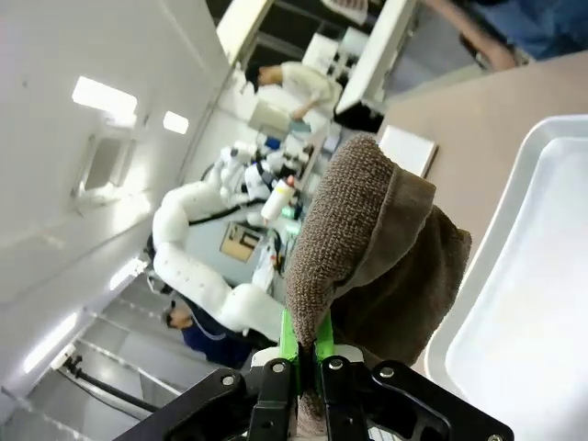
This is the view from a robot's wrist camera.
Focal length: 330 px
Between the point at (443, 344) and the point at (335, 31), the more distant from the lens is the point at (335, 31).
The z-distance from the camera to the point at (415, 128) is 77.9 centimeters.
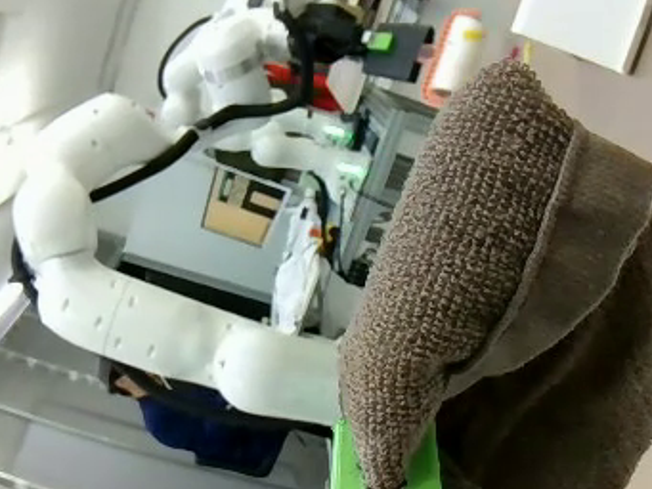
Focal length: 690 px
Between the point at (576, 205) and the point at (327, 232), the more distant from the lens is the point at (327, 232).
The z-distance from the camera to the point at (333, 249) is 243.0 centimeters.
